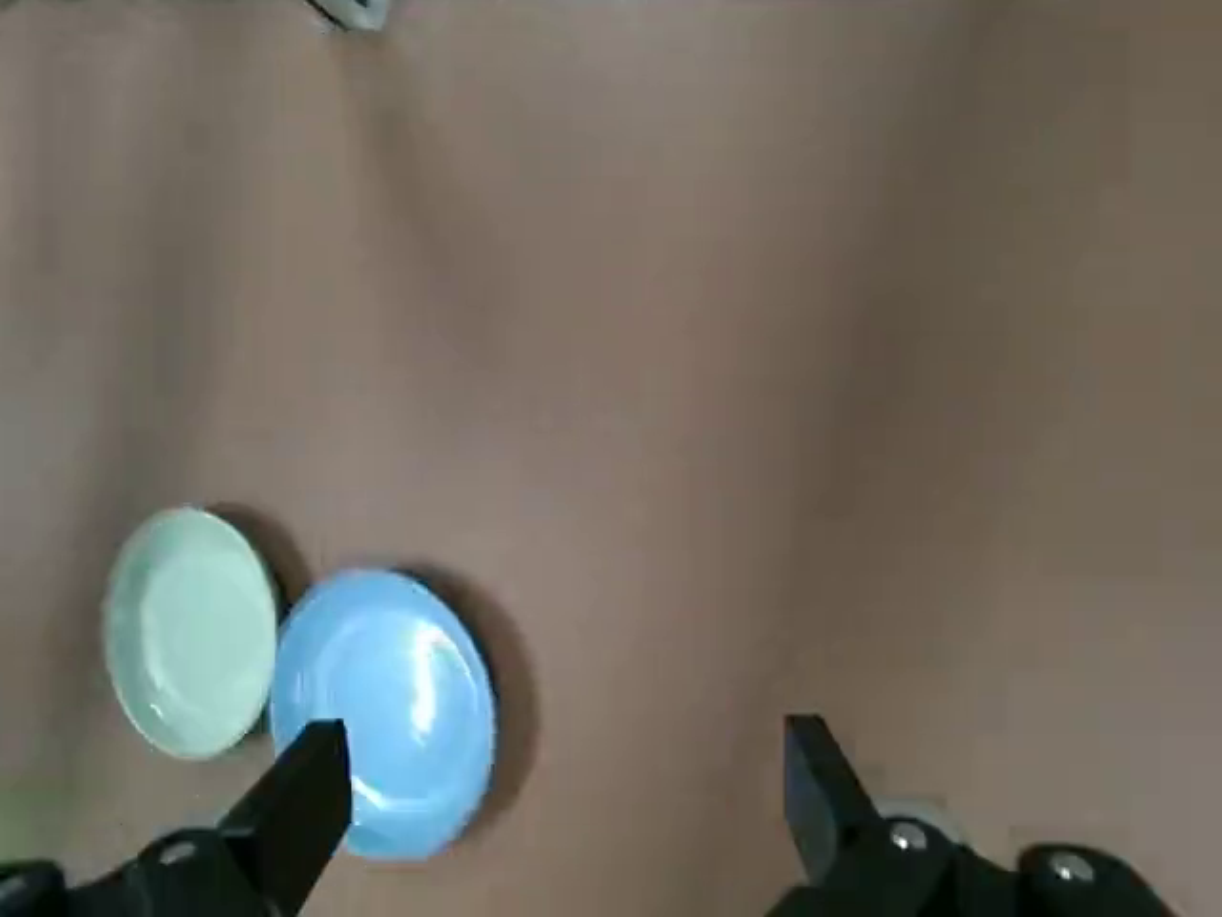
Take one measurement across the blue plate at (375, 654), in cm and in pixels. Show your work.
Actual span ~ 20.3 cm
Edges: (304, 596), (467, 823)
Span in pixels = sqrt((467 - 304)**2 + (823 - 596)**2) = 279 px
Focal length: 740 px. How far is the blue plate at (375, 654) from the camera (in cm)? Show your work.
Depth = focal length * actual span / span in pixels = 740 * 20.3 / 279 = 53.8 cm
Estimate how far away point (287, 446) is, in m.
0.59
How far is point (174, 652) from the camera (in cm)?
61.9
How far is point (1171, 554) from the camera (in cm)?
36.6
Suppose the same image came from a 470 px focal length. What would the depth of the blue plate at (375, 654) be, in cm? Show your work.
Depth = focal length * actual span / span in pixels = 470 * 20.3 / 279 = 34.2 cm
